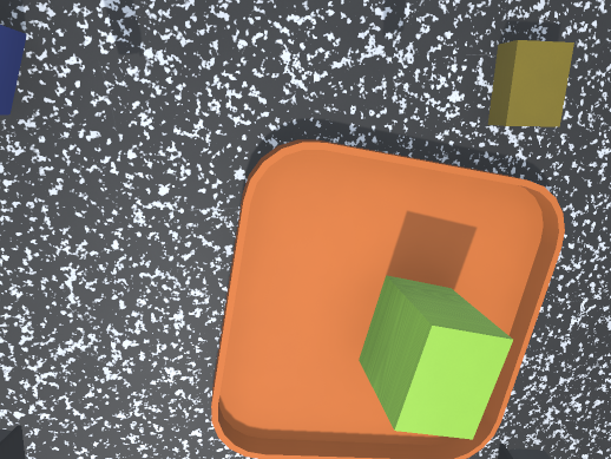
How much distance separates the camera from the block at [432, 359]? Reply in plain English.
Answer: About 211 millimeters.
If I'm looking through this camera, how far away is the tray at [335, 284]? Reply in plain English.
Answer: The tray at [335, 284] sits about 264 millimeters away.
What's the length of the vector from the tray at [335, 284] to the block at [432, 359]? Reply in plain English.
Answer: Around 74 millimeters, point to point.
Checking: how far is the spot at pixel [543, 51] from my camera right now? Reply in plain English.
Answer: 231 millimeters or so.
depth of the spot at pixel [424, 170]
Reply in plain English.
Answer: I'd say 253 millimeters.
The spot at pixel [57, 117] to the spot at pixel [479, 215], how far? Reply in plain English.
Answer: It comes to 237 millimeters.
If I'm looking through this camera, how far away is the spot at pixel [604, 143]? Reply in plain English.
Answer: 271 millimeters or so.
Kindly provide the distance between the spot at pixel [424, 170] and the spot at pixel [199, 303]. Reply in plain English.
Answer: approx 150 millimeters
